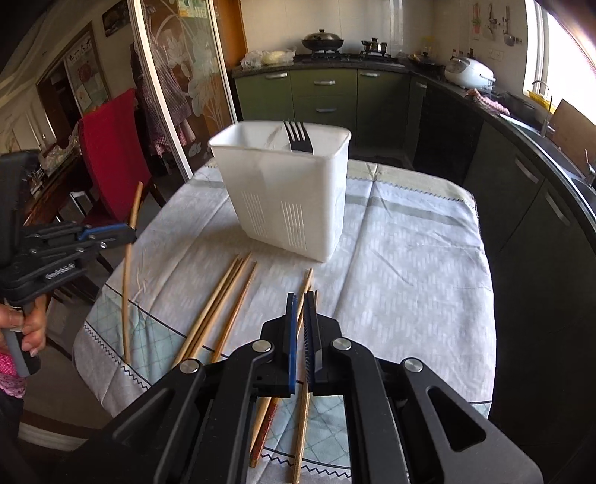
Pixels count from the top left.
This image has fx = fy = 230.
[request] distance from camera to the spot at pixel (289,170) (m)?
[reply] About 0.196 m from the camera.
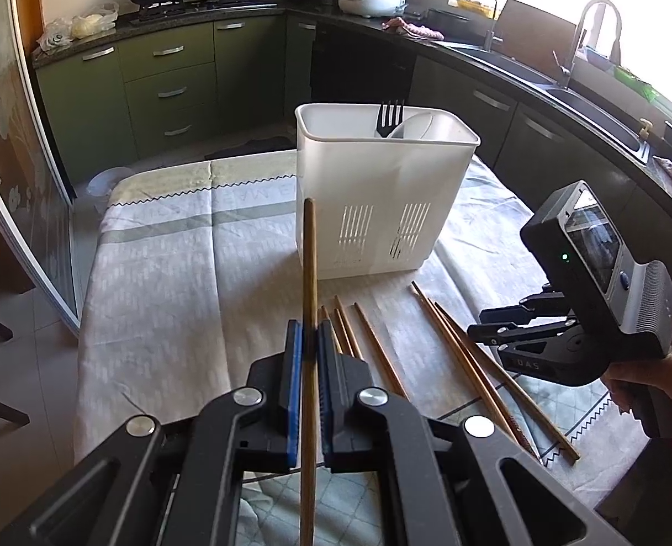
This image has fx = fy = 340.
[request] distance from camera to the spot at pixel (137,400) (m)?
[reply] About 0.231 m from the camera.
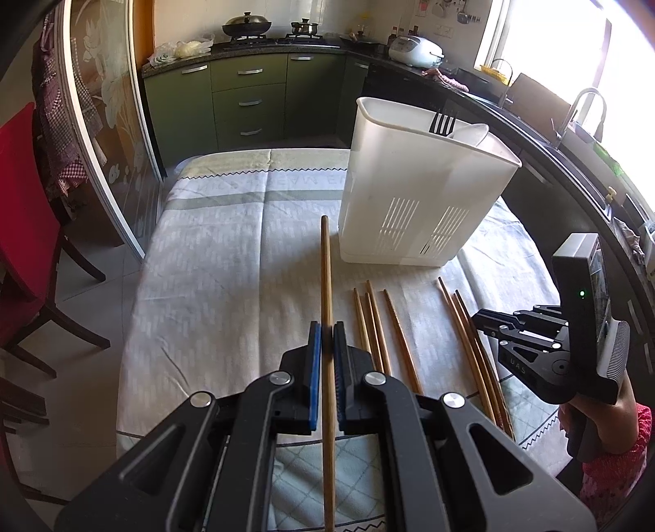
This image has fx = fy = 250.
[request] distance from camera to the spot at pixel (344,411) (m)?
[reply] About 0.068 m from the camera.
